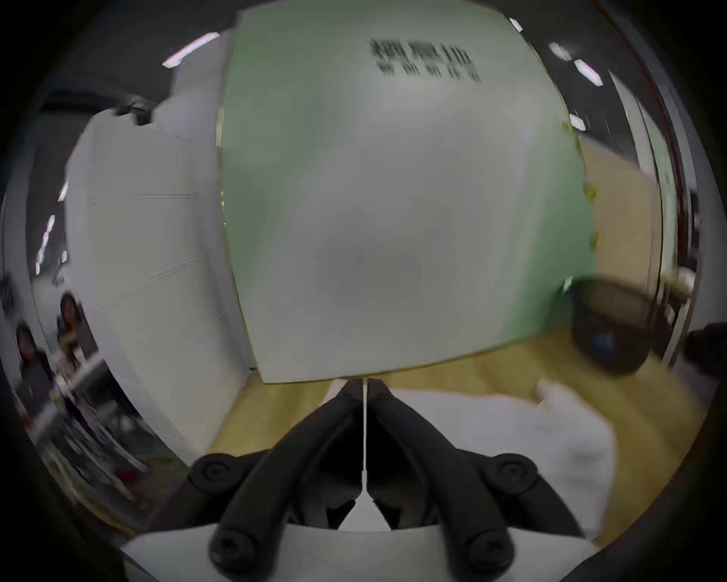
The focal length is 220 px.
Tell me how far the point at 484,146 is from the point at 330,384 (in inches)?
27.82

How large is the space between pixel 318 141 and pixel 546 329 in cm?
81.9

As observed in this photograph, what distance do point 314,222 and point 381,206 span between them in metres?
0.14

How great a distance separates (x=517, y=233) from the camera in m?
0.45

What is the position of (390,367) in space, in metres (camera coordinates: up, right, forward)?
(-0.186, 0.067, 0.507)

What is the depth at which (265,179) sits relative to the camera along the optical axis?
40.0 cm

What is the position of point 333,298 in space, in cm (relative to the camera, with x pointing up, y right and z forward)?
(-1.5, -6.6, 46.5)

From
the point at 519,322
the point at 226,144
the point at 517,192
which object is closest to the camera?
the point at 226,144

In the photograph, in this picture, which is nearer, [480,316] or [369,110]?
[369,110]

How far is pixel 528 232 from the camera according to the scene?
1.468ft

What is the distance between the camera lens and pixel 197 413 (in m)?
0.30

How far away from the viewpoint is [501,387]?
0.39m

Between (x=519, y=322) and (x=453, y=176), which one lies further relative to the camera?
(x=519, y=322)

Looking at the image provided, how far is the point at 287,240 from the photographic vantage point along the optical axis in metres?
0.43

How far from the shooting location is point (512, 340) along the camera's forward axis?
510 millimetres

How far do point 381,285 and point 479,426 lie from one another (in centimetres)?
35.3

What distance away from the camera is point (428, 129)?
1.278 ft

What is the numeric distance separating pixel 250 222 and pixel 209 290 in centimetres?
18.3

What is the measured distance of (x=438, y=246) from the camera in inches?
17.69

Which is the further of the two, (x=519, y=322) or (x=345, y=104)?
(x=519, y=322)

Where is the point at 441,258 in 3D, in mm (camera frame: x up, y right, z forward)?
(74, 173, 455)

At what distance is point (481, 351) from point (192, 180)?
84.2 cm

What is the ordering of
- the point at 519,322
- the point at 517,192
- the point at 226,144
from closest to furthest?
1. the point at 226,144
2. the point at 517,192
3. the point at 519,322
